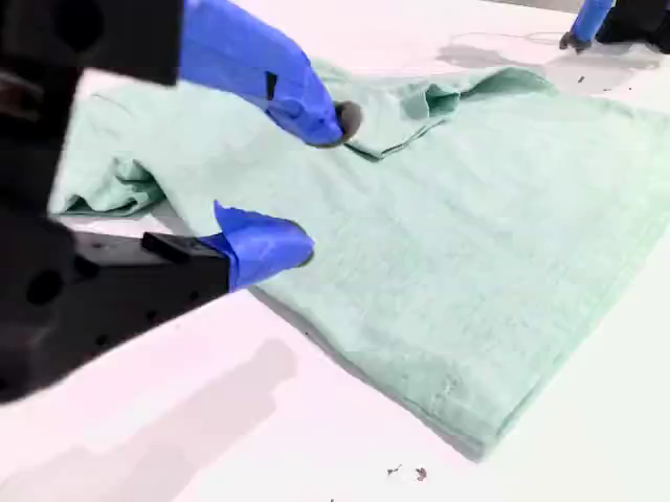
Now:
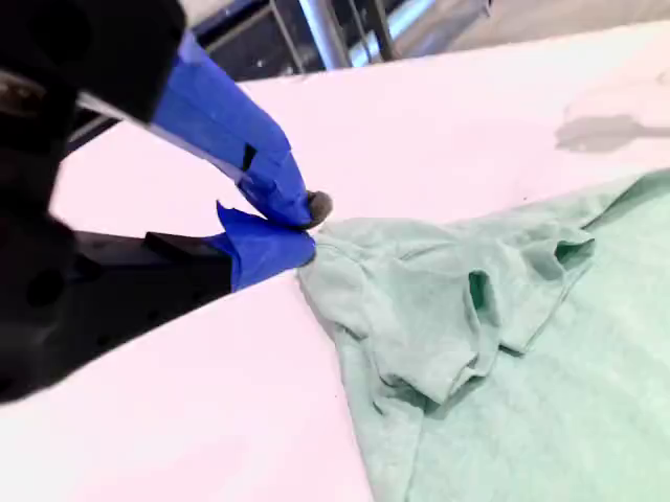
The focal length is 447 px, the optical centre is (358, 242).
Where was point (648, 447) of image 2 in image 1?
[455, 219]
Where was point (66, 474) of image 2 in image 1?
out of view
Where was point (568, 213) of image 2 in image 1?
[445, 81]
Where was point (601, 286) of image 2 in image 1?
[453, 132]
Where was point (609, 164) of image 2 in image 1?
[483, 68]
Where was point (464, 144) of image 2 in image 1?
[370, 33]
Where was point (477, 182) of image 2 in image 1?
[374, 60]
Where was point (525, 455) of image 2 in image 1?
[360, 218]
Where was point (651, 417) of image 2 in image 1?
[462, 204]
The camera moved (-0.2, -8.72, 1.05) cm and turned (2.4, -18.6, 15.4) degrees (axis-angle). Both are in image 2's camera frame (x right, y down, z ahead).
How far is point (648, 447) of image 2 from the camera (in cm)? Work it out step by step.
In image 1: (455, 219)
Lens distortion: too large to triangulate
Estimated depth ≈ 13.9 cm
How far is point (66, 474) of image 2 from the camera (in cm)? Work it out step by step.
In image 1: out of view, so can't triangulate
Estimated depth ≈ 24.3 cm
